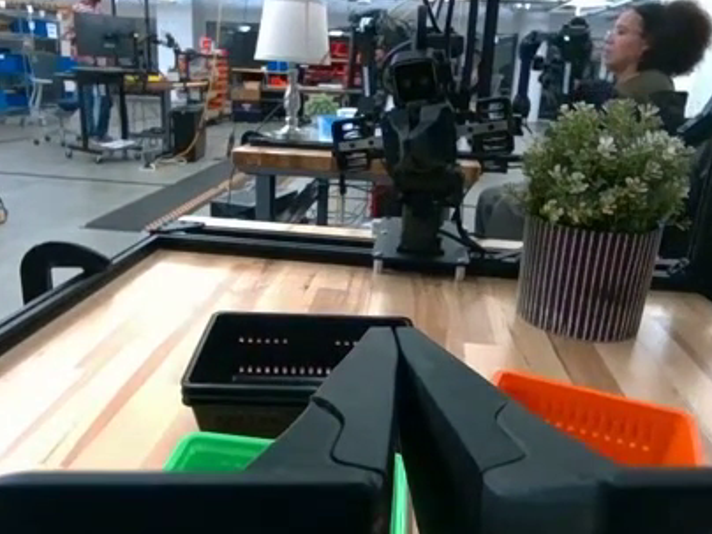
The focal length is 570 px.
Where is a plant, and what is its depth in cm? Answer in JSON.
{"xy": [605, 166], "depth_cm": 53.5}
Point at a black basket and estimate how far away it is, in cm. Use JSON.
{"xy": [268, 355], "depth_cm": 45.0}
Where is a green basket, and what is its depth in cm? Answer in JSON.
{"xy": [210, 452], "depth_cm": 30.5}
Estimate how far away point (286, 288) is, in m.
0.68
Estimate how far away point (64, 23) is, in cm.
474.5
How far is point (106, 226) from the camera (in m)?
3.66
